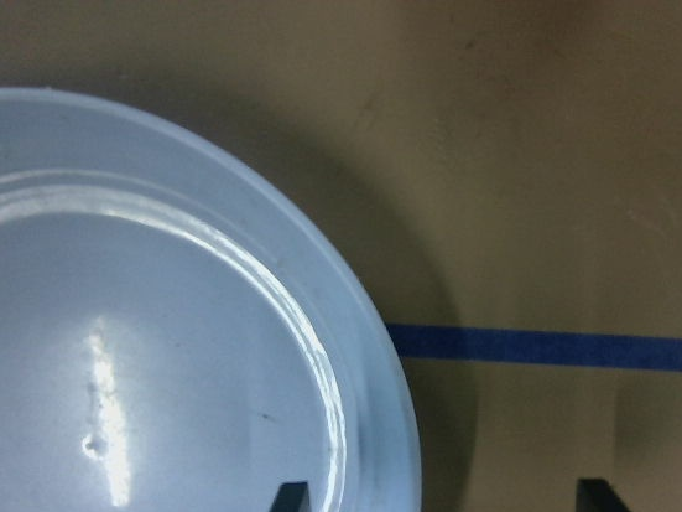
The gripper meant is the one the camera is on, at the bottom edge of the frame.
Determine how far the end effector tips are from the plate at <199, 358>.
The gap between the jaw tips and the plate at <199, 358> is about 0.081 meters.
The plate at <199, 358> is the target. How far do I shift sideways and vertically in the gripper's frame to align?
To line the gripper up with the plate at <199, 358> in its own frame, it should move 0.070 meters left and 0.039 meters up.
